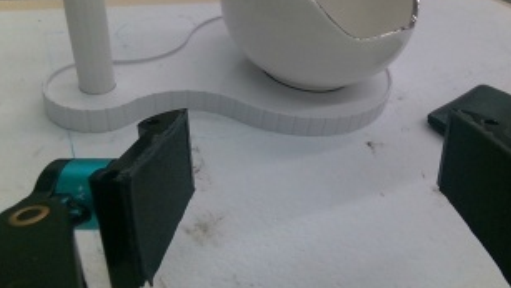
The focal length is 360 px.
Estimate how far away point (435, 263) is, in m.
0.181
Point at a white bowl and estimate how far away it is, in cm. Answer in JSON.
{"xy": [332, 32], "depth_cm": 20.0}
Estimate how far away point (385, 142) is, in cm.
25.0
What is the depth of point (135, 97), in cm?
21.8
